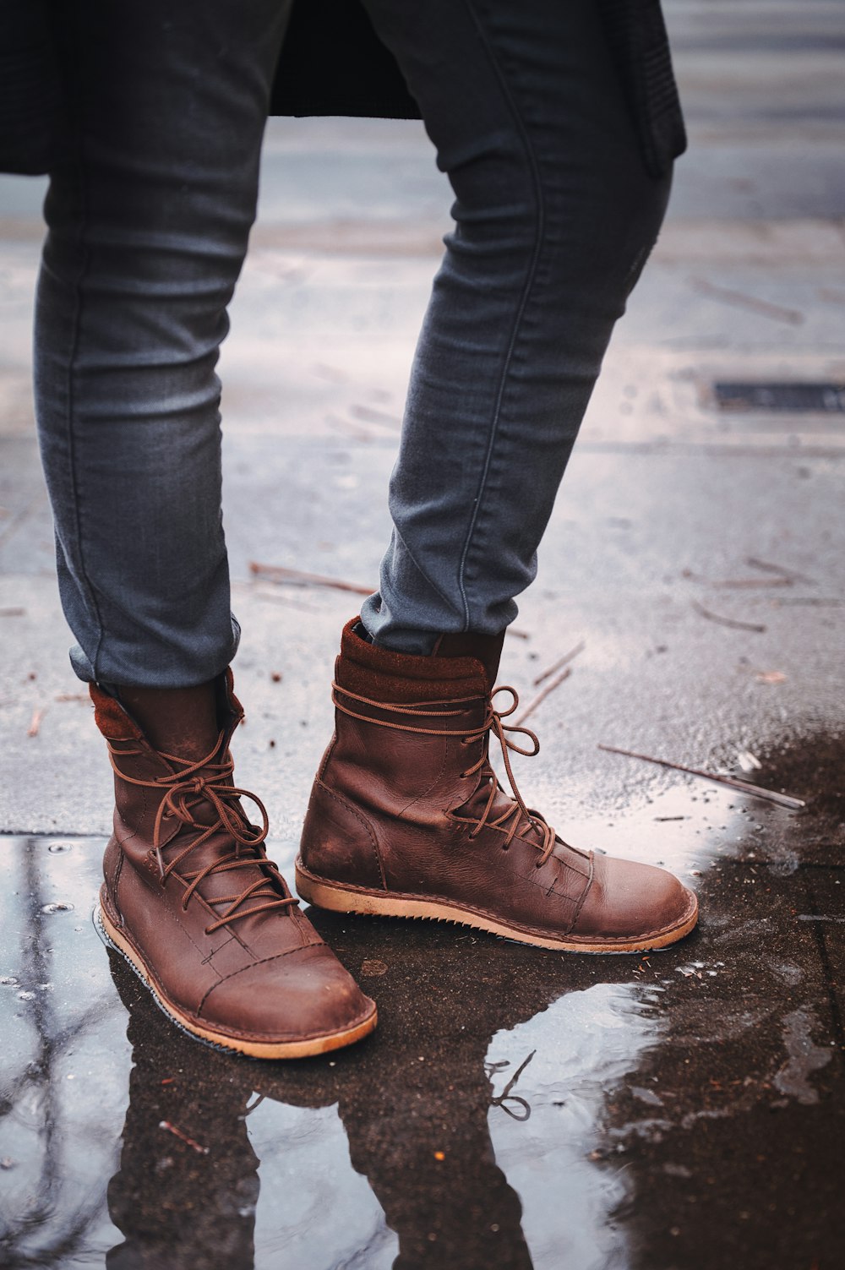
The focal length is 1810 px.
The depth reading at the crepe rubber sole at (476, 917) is 1.27 meters.
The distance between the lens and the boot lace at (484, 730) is 1.26 meters.
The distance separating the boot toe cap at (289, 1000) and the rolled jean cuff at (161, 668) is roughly 0.23 meters.
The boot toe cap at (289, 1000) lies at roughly 1.15 meters from the camera.
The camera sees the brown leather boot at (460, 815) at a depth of 1.26 meters.
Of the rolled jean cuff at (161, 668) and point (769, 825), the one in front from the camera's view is the rolled jean cuff at (161, 668).
